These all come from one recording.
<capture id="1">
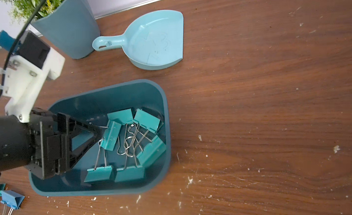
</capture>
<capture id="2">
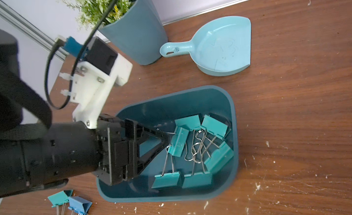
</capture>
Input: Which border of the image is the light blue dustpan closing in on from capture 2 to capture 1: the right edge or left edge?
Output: left edge
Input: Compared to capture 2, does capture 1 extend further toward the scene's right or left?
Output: right
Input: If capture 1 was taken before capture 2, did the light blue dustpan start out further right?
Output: no
